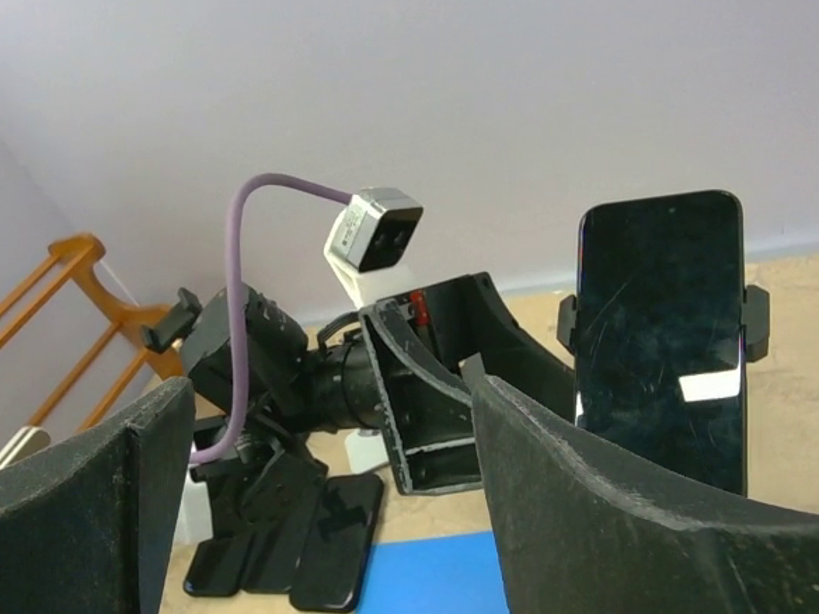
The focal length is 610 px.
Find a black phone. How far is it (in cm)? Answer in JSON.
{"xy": [334, 557], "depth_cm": 61.2}
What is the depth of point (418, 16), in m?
0.616
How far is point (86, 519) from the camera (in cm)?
8.6
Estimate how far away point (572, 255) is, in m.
0.760
